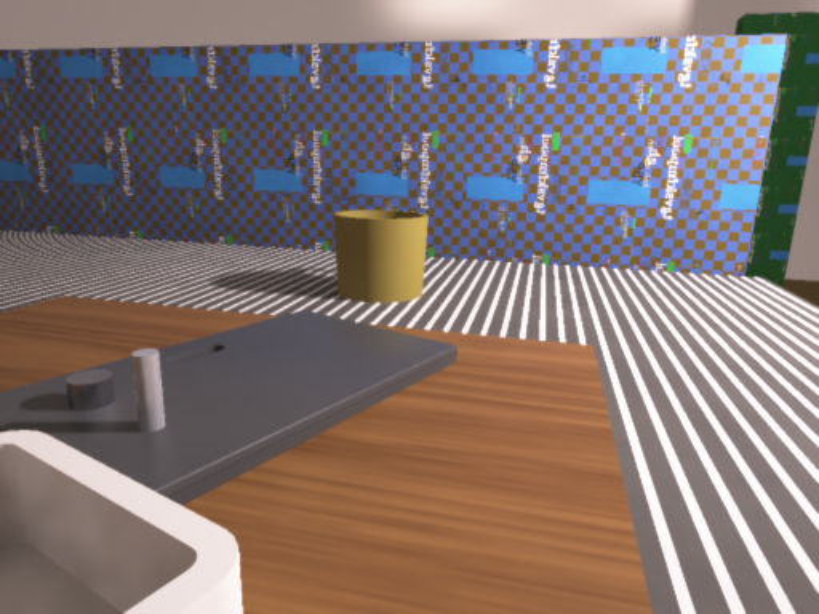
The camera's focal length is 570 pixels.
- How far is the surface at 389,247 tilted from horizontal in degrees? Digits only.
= 88
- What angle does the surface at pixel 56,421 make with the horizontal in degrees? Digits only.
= 0
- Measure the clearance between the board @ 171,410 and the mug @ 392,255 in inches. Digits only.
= 2.9
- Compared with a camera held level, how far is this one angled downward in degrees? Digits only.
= 15
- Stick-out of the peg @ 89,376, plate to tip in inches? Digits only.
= 0.4
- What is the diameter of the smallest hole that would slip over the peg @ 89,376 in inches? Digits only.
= 0.7
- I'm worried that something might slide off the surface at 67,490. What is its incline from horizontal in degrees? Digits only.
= 90
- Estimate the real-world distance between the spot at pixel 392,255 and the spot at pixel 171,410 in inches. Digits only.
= 9.6
